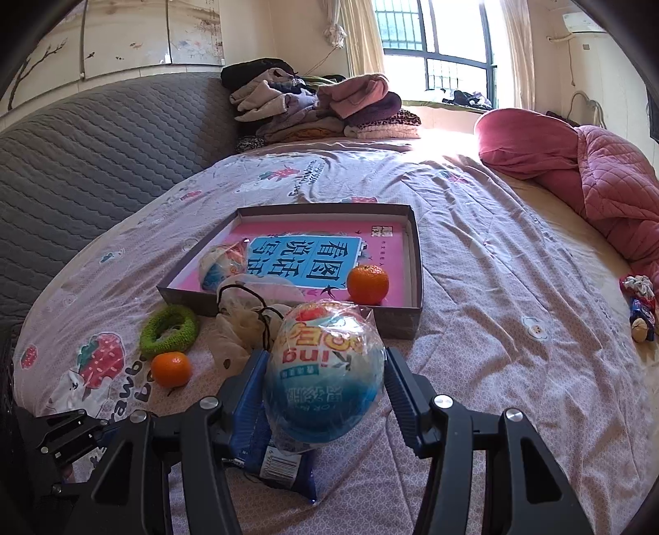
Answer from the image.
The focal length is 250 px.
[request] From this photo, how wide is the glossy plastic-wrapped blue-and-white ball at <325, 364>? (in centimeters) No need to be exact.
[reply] 5 centimeters
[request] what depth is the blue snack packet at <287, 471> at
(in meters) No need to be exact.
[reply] 0.12 meters
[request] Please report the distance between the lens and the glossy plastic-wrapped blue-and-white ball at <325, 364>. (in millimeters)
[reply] 90 millimeters
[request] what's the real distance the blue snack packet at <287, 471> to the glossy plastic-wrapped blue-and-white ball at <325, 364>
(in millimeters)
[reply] 91 millimeters
